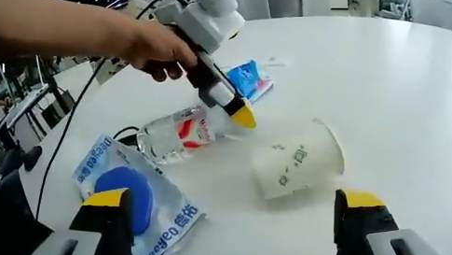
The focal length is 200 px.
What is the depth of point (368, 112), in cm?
27.1
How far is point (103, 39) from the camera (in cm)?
17.5
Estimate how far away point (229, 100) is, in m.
0.252
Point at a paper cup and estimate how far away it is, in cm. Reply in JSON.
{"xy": [296, 162], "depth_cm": 16.8}
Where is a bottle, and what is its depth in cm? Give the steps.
Location: (168, 138)
Endpoints: (175, 113), (190, 152)
Span in the image = √((190 − 175)² + (152 − 113)²) = 42 px
True span ≈ 6.4 cm
Depth = focal length × true span / span in the image = 200 × 6.4 / 42 = 30.5 cm
